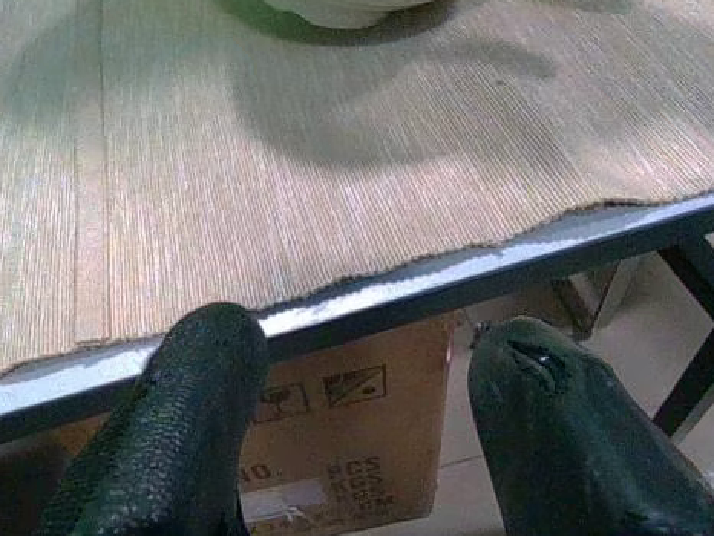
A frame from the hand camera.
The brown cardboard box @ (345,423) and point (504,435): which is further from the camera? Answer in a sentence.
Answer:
Out of the brown cardboard box @ (345,423) and point (504,435), the one further from the camera is the brown cardboard box @ (345,423).
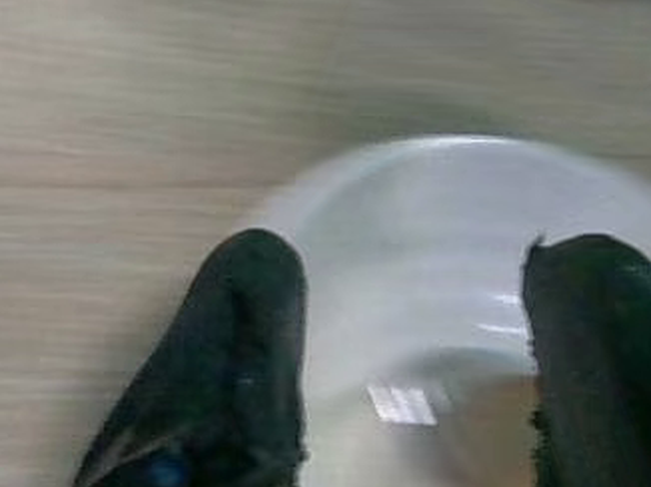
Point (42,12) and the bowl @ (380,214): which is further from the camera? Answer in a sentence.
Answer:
Out of point (42,12) and the bowl @ (380,214), the one further from the camera is point (42,12).
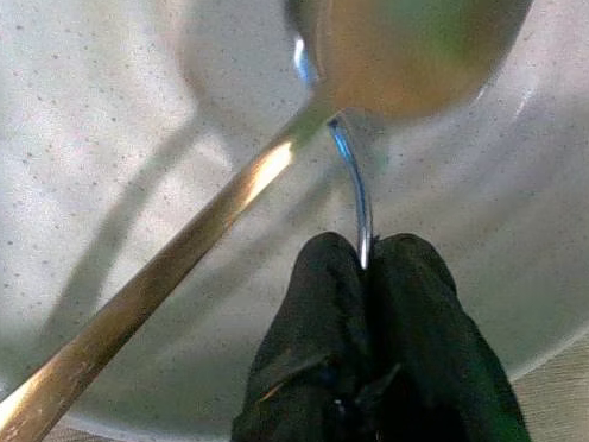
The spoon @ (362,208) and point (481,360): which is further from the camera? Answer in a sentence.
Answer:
Out of the spoon @ (362,208) and point (481,360), the one further from the camera is the spoon @ (362,208).
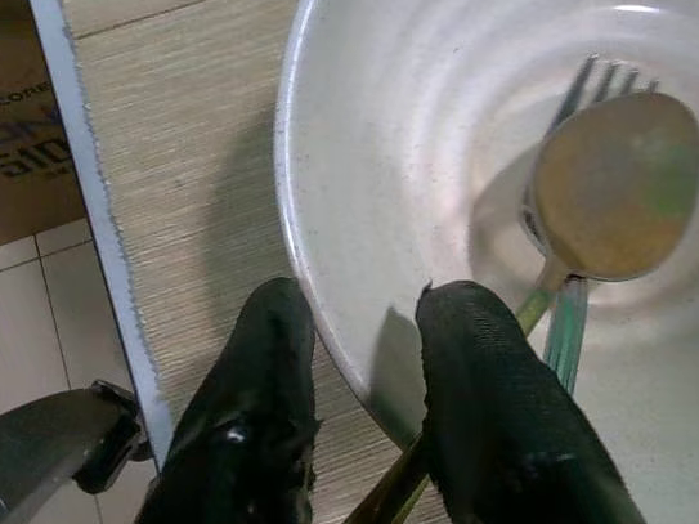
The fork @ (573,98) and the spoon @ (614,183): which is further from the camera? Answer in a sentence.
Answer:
Out of the fork @ (573,98) and the spoon @ (614,183), the one further from the camera is the fork.
